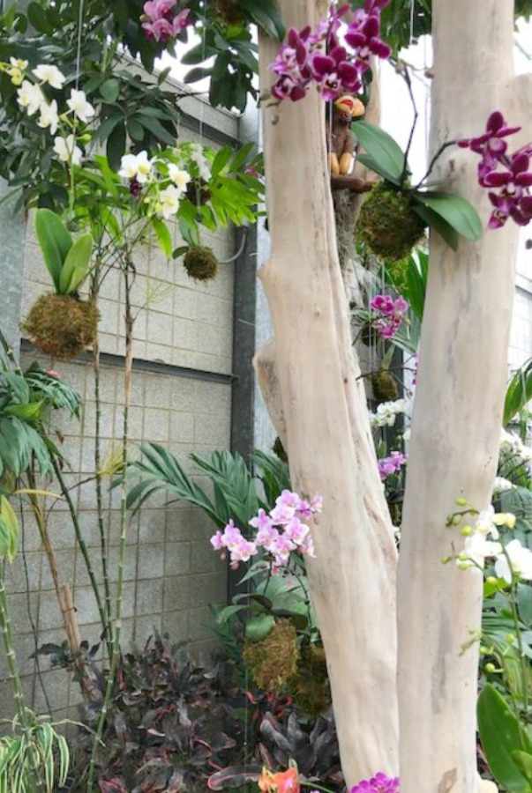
In reality, the hanging moss ball @ (x=389, y=224) is 0.14 m wide.
Measured end to end, the green leaf @ (x=52, y=241) is approximately 0.18 m.
From the image, the width of the green leaf @ (x=52, y=241) is estimated at 0.07 m.
Of the pair the white flower cluster @ (x=50, y=107) and the green stem @ (x=98, y=473), the one farther out is the green stem.
